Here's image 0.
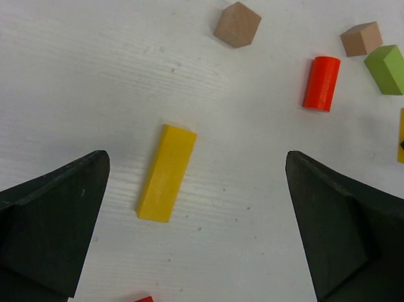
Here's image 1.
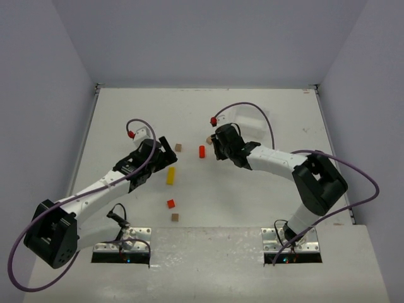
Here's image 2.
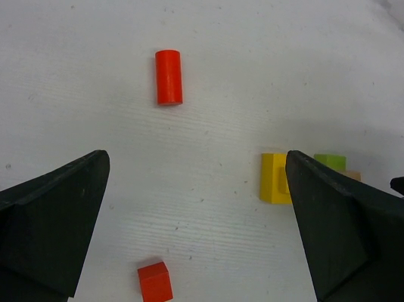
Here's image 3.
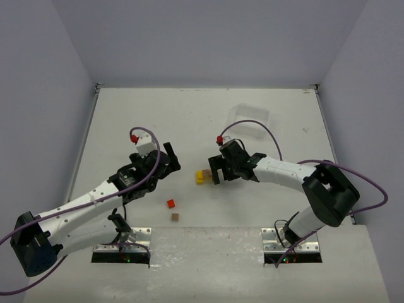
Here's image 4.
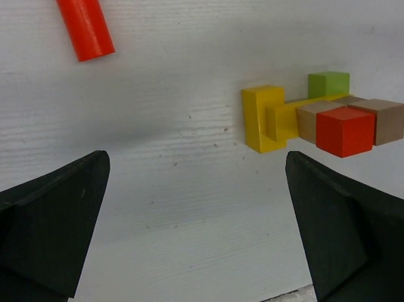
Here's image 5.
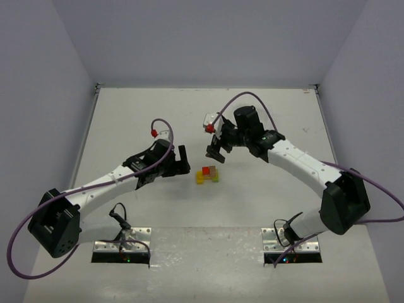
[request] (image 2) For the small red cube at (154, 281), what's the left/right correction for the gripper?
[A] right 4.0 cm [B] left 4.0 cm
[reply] B
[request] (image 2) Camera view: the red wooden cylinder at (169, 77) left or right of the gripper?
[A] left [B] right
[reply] A
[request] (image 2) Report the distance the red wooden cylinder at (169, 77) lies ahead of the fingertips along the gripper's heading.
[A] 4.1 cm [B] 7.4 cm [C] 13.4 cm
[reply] C
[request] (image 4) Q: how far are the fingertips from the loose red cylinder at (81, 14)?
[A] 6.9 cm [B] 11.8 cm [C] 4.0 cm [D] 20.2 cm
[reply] B
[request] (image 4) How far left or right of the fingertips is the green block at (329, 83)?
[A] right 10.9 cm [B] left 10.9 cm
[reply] A
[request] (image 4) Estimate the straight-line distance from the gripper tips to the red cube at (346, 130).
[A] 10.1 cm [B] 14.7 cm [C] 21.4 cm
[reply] A
